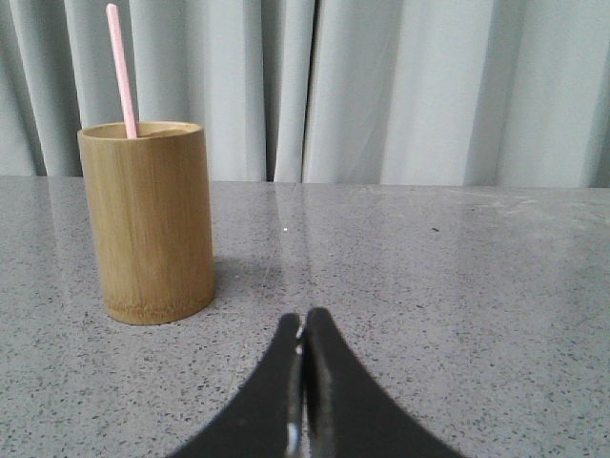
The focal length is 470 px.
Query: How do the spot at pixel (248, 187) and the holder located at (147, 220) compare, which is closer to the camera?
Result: holder located at (147, 220)
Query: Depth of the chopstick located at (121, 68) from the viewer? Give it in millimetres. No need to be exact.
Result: 342
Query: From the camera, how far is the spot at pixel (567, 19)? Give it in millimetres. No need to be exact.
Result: 611
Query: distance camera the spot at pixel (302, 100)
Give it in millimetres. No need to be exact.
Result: 661
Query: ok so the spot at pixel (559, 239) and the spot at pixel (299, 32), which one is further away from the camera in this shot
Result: spot at pixel (299, 32)
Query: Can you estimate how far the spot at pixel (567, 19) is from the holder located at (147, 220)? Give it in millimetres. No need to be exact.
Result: 599
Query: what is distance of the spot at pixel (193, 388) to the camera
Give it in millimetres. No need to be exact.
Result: 263
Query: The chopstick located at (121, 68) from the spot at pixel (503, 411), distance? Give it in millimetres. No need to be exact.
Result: 329
